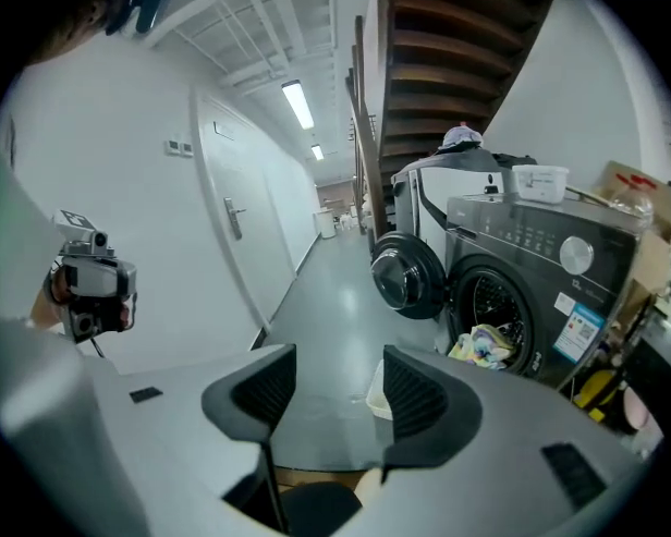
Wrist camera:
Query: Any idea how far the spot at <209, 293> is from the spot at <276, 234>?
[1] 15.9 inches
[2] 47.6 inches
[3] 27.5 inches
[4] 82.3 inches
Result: [2]
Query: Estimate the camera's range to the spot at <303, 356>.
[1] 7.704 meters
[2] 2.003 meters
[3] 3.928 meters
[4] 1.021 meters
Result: [4]
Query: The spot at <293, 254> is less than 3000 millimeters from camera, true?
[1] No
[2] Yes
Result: [2]
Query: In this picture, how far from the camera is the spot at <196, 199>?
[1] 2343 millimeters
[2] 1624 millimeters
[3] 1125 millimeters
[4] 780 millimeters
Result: [4]
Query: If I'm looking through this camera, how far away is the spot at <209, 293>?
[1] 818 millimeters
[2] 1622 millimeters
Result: [1]
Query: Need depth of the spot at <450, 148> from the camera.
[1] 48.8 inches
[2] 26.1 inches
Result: [2]
